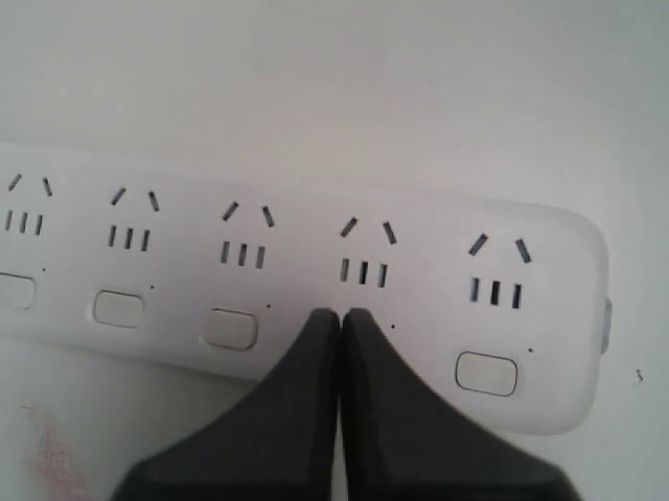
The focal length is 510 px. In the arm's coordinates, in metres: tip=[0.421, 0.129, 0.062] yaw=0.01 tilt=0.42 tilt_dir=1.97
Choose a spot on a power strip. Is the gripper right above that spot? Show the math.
Power strip: at (195, 273)
Going straight down, the gripper lands at: (363, 332)
Gap right in the image ~ -0.054 m
Gap up in the image ~ 0.020 m
Image right, in the arm's axes = (cos(yaw), sin(yaw)) = (cos(0.01), sin(0.01)) = (1.000, 0.010)
Image up, in the arm's axes = (-sin(yaw), cos(yaw)) = (-0.010, 1.000)
Move = gap right * image right + gap up * image up = -0.054 * (1.000, 0.010) + 0.020 * (-0.010, 1.000) = (-0.054, 0.019) m
Target = tip + move = (0.421, 0.129) + (-0.054, 0.019) = (0.367, 0.148) m
Length of the move = sqrt((-0.054)**2 + 0.019**2) = 0.057 m
Lined up (within 0.02 m)? 0.057 >= 0.02, so no
